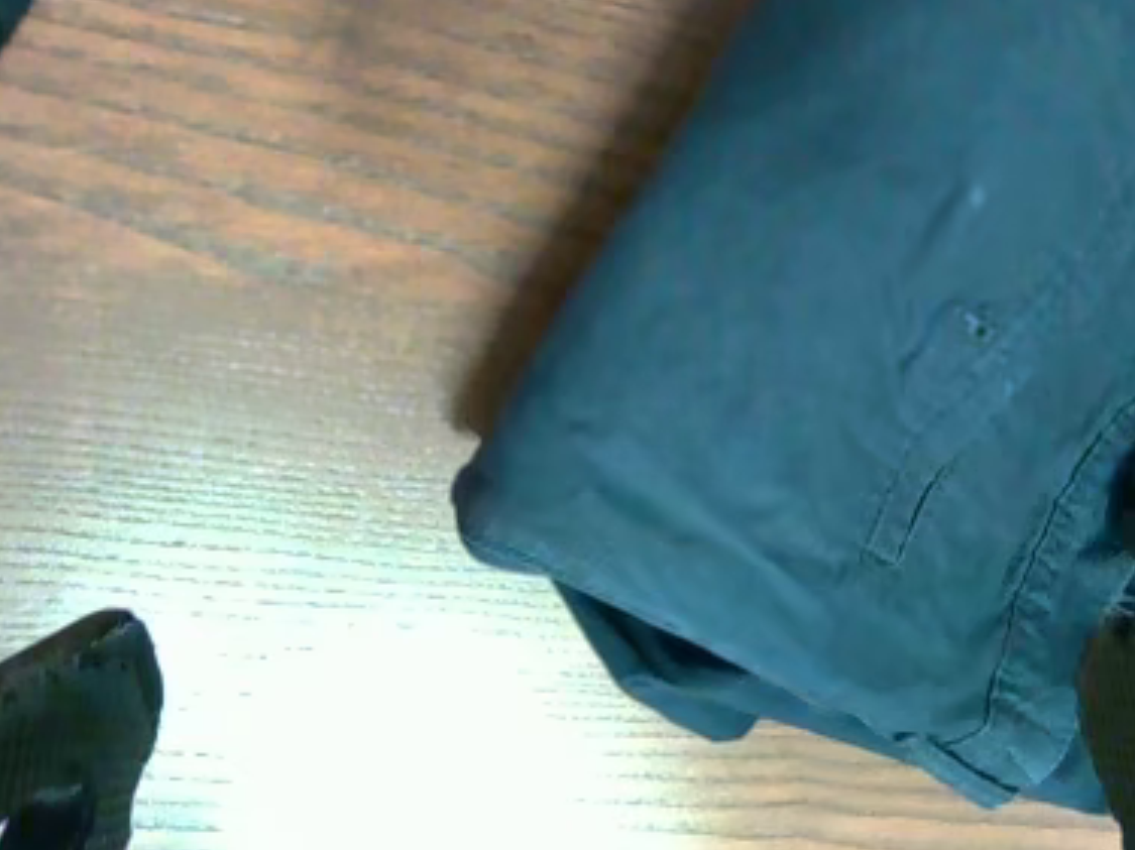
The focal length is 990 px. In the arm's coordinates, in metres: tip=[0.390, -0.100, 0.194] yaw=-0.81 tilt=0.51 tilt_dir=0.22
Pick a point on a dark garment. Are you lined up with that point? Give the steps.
Dark garment: pixel (988, 361)
Spot straight below the gripper: (429, 409)
Gap right in the image: about 0.158 m
Gap up in the image: about 0.015 m
Image right, in the arm's axes = (cos(yaw), sin(yaw)) = (cos(-0.81), sin(-0.81)) = (0.689, -0.724)
Image up, in the arm's axes = (-sin(yaw), cos(yaw)) = (0.724, 0.689)
Move = gap right * image right + gap up * image up = 0.158 * (0.689, -0.724) + 0.015 * (0.724, 0.689) = (0.120, -0.104) m
New position = tip + move = (0.390, -0.100) + (0.120, -0.104) = (0.510, -0.204) m
Length of the move = sqrt(0.120^2 + (-0.104)^2) = 0.159 m
Lined up (within 0.02 m)? 0.159 >= 0.02, so no
